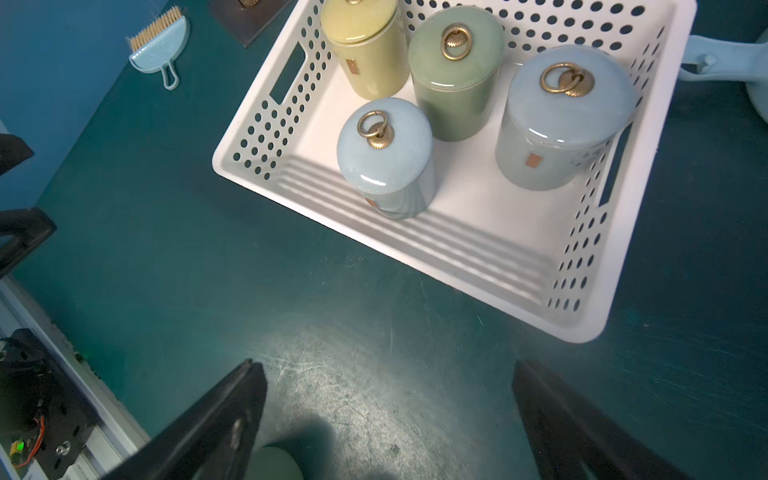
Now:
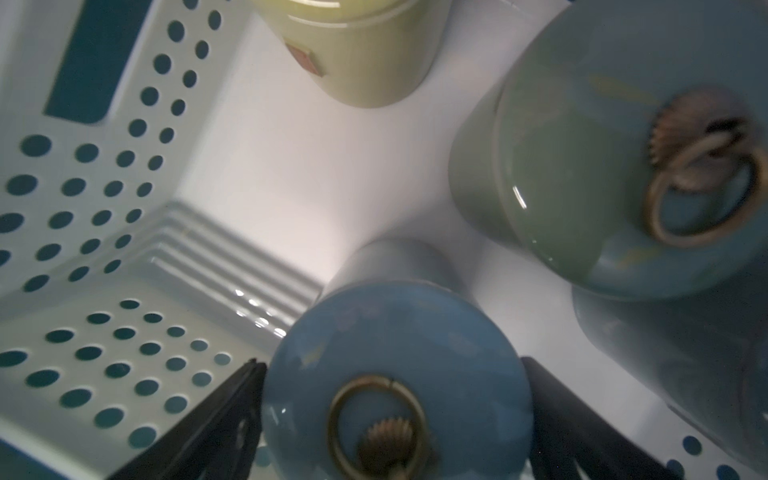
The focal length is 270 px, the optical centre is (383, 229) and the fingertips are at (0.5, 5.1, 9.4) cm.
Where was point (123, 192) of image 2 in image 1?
[278, 138]
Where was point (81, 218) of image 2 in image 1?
[265, 142]
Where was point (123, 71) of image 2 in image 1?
[289, 88]
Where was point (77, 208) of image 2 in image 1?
[266, 136]
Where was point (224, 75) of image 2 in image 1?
[319, 99]
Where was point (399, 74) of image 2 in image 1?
[384, 73]
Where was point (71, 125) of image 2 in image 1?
[273, 101]
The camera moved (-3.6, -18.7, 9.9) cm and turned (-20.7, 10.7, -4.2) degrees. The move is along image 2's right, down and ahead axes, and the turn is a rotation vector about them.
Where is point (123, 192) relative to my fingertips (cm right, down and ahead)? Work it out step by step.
In image 1: (278, 138)
Lens distortion: small, but non-square pixels can throw off triangulation
Depth ≈ 12.5 cm
Right of the camera = (x − centre x) × depth ÷ focal length = (123 − 383) × 12.5 ÷ 270 = -12.0 cm
Down from the camera = (y − centre y) × depth ÷ focal length = (192 − 229) × 12.5 ÷ 270 = -1.7 cm
Offset = (right, down, depth) − fingertips = (-12.0, -1.7, 12.5) − (0.5, 5.1, 9.4) = (-12.5, -6.8, 3.1) cm
Between the fingers? no
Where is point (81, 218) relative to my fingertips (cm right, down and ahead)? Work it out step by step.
In image 1: (265, 142)
Lens distortion: small
With the camera's turn undone = (265, 142) rotated by (20.7, -10.7, 4.2) degrees = (173, -23)
Disparity in y = -23 − 218 = -241 px
Pixels from centre = -23 − 229 = -252 px
Depth = (focal length × move down − pixels from centre × move ahead) ÷ disparity = (270 × (-18.7) − (-252) × 9.9) ÷ (-241) = (-5049 − (-2494.8)) ÷ (-241) = -2554.2 ÷ (-241) = 10.6 cm
Right of the camera = (x − centre x) × depth ÷ focal length = (81 − 383) × 10.6 ÷ 270 = -11.9 cm
Down from the camera = (y − centre y) × depth ÷ focal length = (218 − 229) × 10.6 ÷ 270 = -0.4 cm
Offset = (right, down, depth) − fingertips = (-11.9, -0.4, 10.6) − (0.5, 5.1, 9.4) = (-12.4, -5.5, 1.2) cm
Between the fingers? no
